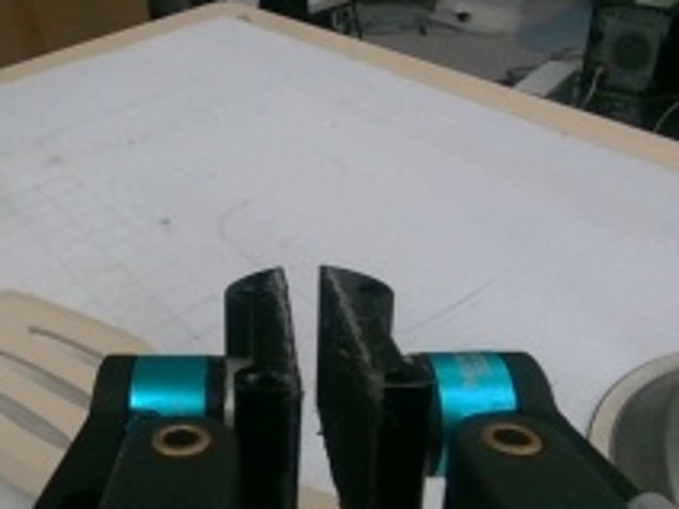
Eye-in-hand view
Q: How far does the spot at pixel column 654, row 52 lie from the point of view of this shot?
A: about 157.7 cm
Q: Please report the distance between the lens and the spot at pixel column 667, row 235.
A: about 38.2 cm
Q: Which is farther out, the spot at pixel column 433, row 401 or the spot at pixel column 43, row 353?
A: the spot at pixel column 43, row 353
